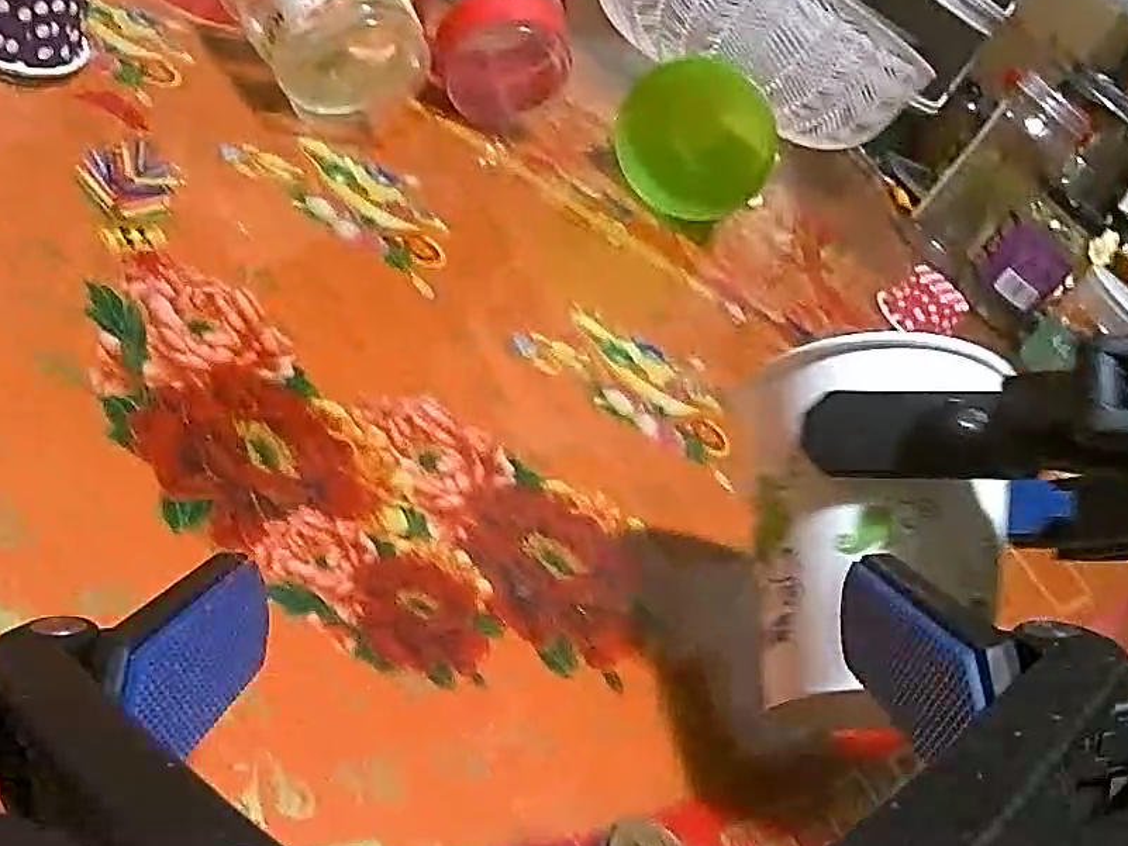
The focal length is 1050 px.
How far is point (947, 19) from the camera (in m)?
0.769
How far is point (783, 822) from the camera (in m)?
0.234
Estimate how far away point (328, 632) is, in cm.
21.2
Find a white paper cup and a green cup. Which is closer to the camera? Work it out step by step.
White paper cup: at (814, 522), depth ≈ 21.7 cm
Green cup: at (696, 141), depth ≈ 46.7 cm
Depths: 21.7 < 46.7
Closer to the camera: white paper cup
